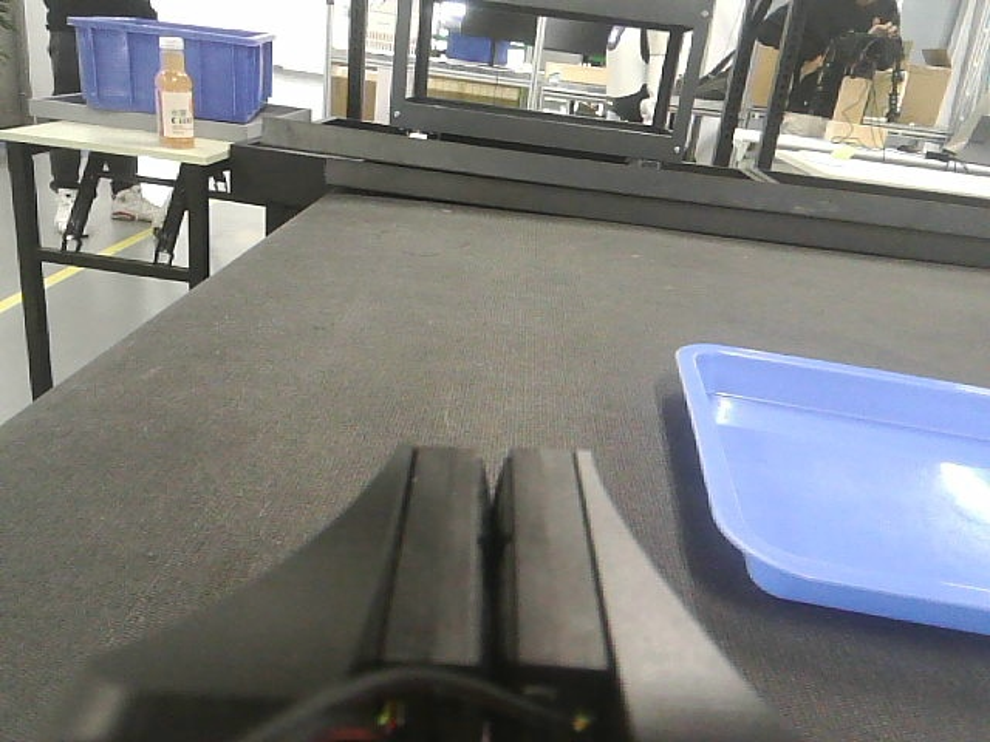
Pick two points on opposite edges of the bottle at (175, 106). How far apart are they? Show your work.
Physical size ≈ 18.0 cm
Opposite edges: (172, 37), (177, 147)
Apparent size = sqrt((177 - 172)^2 + (147 - 37)^2) = 110 px
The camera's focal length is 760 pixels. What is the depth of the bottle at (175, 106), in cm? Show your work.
Distance from the camera = focal length * physical size / apparent size = 760 * 18.0 / 110 = 124.4 cm
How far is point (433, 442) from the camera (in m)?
0.440
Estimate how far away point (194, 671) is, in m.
0.061
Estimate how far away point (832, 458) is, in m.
0.466
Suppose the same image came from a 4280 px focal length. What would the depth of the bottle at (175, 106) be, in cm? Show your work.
Distance from the camera = focal length * physical size / apparent size = 4280 * 18.0 / 110 = 700.4 cm
